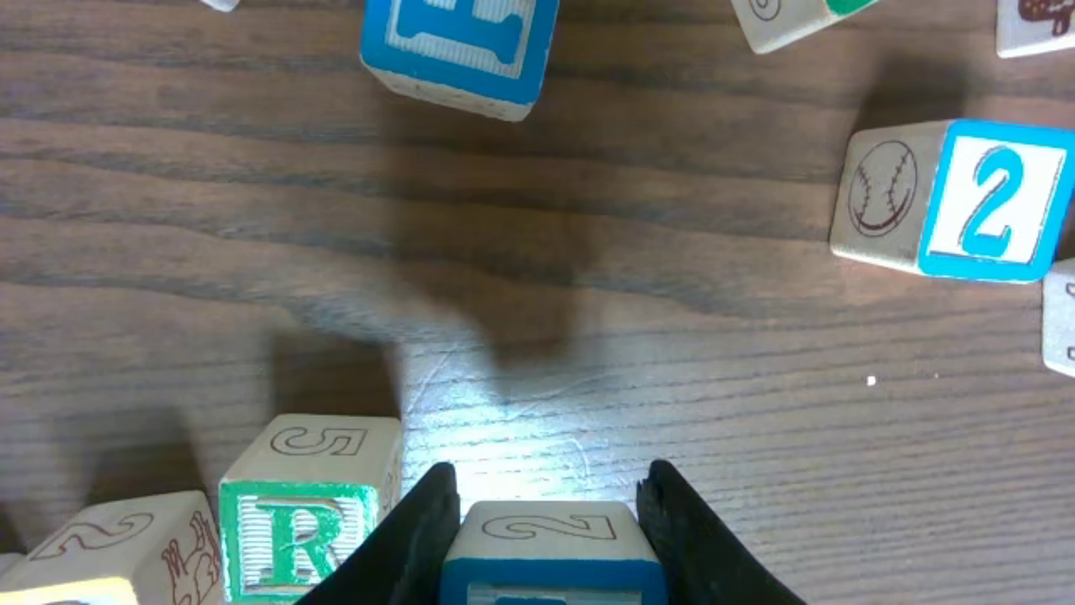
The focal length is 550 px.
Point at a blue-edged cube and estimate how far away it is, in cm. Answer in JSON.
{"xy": [546, 547], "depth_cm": 7.5}
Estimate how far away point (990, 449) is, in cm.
15.5
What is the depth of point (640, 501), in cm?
9.2
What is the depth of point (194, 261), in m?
0.122
